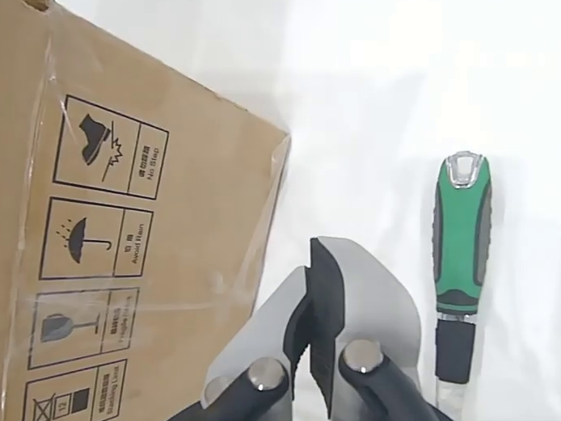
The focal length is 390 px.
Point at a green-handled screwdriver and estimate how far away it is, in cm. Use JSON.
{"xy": [463, 242], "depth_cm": 20.4}
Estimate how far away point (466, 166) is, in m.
0.21
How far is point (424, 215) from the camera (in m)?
0.23
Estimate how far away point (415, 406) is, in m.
0.07
